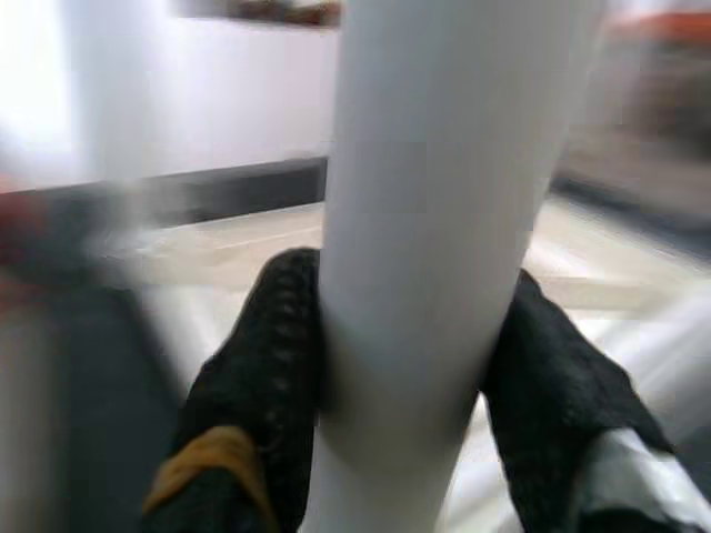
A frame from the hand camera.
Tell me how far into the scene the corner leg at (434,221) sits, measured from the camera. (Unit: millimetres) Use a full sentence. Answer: From the look of it, the corner leg at (434,221) is 57 millimetres from the camera.
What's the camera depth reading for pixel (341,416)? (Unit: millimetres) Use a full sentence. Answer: From the viewpoint of this photo, pixel (341,416) is 75 millimetres away.
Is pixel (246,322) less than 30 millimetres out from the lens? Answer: no
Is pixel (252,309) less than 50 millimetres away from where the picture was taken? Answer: no
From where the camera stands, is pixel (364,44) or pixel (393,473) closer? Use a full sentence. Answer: Of pixel (364,44) and pixel (393,473), the lower depth value goes to pixel (364,44).
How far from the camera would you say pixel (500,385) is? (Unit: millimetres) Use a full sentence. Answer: The depth at pixel (500,385) is 72 millimetres.
